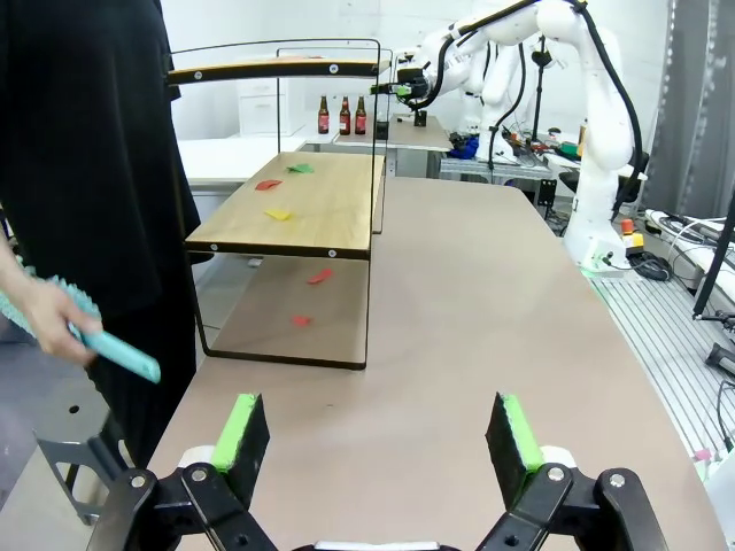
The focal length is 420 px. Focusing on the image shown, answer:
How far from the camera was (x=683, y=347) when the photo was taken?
75.7 cm

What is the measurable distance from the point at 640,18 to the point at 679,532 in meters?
4.450

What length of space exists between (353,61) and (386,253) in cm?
46.1

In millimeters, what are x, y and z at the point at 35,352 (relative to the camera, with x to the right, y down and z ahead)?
(-1647, 343, 1543)

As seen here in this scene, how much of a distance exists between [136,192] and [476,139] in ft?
6.538

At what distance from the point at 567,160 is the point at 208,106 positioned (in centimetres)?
227.0

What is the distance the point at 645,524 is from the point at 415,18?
3.374 metres

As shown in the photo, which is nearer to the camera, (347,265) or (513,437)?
(513,437)

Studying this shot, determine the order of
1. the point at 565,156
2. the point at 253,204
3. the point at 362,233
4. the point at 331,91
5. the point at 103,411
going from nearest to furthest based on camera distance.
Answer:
the point at 362,233 → the point at 253,204 → the point at 103,411 → the point at 565,156 → the point at 331,91

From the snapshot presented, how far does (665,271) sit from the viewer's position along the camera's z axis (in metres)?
1.029

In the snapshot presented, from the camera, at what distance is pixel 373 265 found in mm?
722

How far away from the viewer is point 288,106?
215.2 centimetres

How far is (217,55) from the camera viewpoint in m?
2.061

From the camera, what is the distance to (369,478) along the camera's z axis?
36.7 centimetres

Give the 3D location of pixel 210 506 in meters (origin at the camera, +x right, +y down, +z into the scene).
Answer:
(-0.038, 0.053, 0.083)

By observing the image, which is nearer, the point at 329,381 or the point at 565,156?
the point at 329,381

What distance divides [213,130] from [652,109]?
162.87 inches

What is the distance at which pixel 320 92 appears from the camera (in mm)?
2387

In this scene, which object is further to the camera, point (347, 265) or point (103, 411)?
point (103, 411)

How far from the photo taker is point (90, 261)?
500mm

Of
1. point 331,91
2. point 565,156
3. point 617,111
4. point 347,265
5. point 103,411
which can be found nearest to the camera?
point 347,265

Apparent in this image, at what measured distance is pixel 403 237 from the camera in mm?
826

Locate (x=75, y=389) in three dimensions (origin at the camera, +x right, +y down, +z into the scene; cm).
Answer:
(-85.3, 30.7, 95.7)
